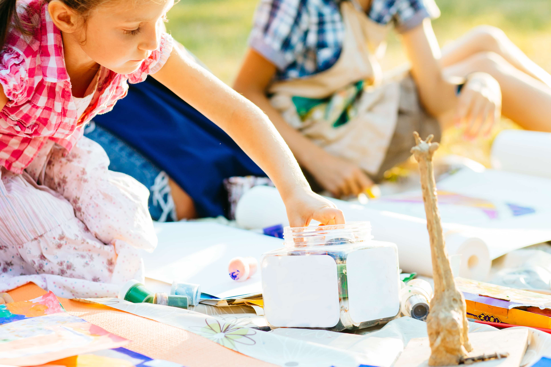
the clear plastic jar span across (meters): 0.17
closer one (the white paper roll at [381, 230], the clear plastic jar): clear plastic jar
